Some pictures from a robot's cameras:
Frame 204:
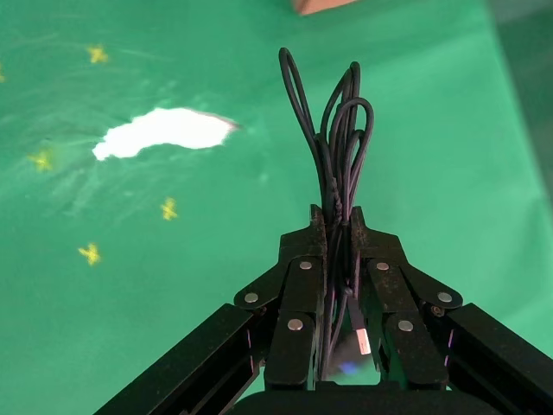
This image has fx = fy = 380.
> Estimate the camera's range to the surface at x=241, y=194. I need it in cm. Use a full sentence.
Looking through the camera, the surface at x=241, y=194 is about 31.9 centimeters away.
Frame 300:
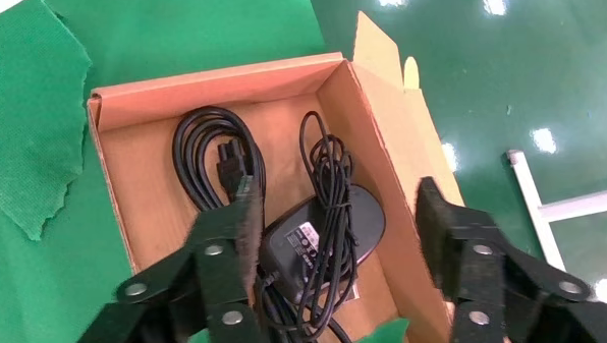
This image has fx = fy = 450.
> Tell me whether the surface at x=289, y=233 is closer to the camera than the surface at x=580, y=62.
yes
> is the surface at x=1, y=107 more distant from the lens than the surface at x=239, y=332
yes
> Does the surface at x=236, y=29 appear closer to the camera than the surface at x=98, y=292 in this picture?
no
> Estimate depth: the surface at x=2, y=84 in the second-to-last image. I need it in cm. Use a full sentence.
The depth at the surface at x=2, y=84 in the second-to-last image is 28.5 centimeters.
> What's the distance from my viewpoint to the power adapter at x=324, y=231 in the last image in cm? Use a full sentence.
Relative to the camera, the power adapter at x=324, y=231 in the last image sits at a depth of 29.1 centimeters.
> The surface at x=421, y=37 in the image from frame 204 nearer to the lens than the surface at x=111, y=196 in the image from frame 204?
no
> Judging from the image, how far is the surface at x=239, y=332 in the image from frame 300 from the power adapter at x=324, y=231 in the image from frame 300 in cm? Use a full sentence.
The distance from the surface at x=239, y=332 in the image from frame 300 to the power adapter at x=324, y=231 in the image from frame 300 is 20.7 centimeters.
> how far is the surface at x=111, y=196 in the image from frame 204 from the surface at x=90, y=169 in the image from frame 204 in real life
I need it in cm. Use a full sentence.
The direct distance between the surface at x=90, y=169 in the image from frame 204 and the surface at x=111, y=196 in the image from frame 204 works out to 2.5 centimeters.
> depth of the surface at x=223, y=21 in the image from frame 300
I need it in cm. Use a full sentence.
Judging by eye, the surface at x=223, y=21 in the image from frame 300 is 35.3 centimeters from the camera.
